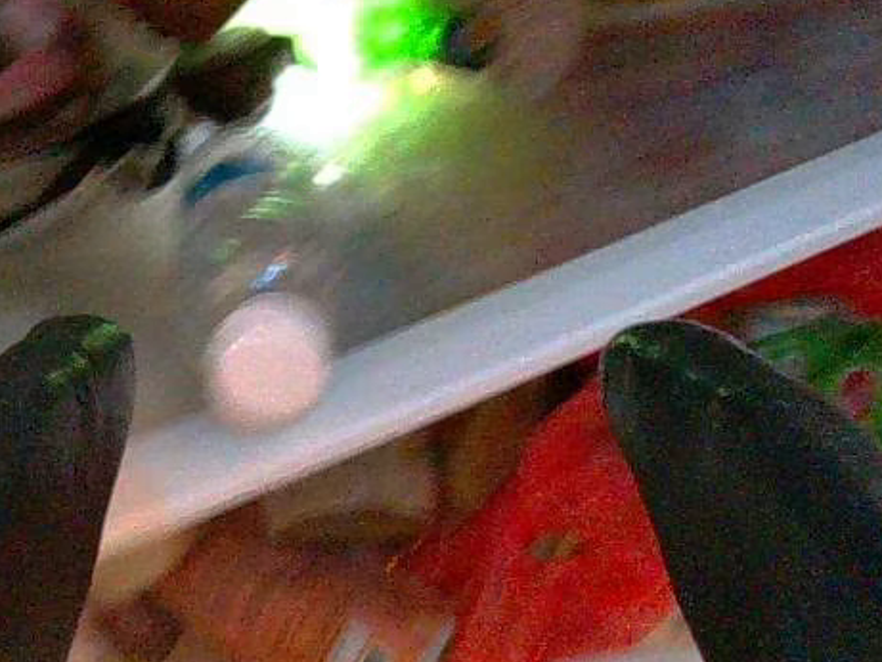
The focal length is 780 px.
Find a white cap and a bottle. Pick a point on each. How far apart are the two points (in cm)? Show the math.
White cap: at (268, 353), depth ≈ 18.8 cm
Bottle: at (255, 243), depth ≈ 22.8 cm
Gap in the image plane ≈ 3.0 cm
Depth gap = 22.8 - 18.8 = 4.0 cm
Distance = √(gap in the image plane² + depth gap²) = √(3.0² + 4.0²) = 5.0 cm
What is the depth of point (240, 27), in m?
0.43
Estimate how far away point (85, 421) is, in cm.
8.3
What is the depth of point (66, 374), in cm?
8.1
